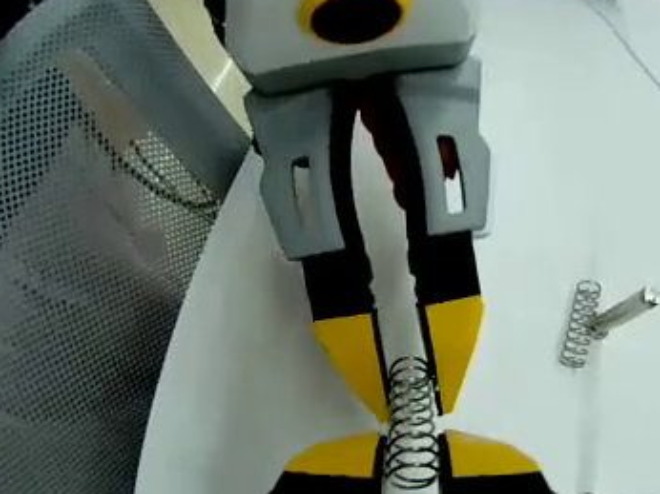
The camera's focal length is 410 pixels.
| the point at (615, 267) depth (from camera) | 21.0 cm |
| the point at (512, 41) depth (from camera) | 31.3 cm |
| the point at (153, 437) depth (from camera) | 19.1 cm |
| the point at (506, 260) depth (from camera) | 22.0 cm |
